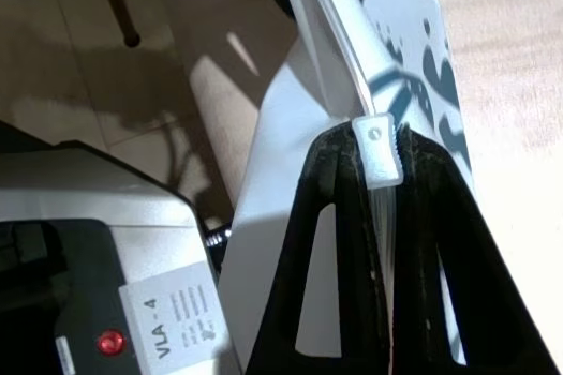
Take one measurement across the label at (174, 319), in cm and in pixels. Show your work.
Actual span ≈ 10.0 cm
Opposite edges: (161, 275), (189, 366)
Span in pixels = √((189 - 161)² + (366 - 275)²) = 95 px
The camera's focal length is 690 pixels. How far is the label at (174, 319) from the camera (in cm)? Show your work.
Distance = focal length · actual span / span in pixels = 690 · 10.0 / 95 = 72.6 cm
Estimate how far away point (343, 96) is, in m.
0.124
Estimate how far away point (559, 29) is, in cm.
25.1
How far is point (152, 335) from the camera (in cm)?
72.2
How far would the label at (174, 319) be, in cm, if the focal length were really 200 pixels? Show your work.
Distance = focal length · actual span / span in pixels = 200 · 10.0 / 95 = 21.1 cm
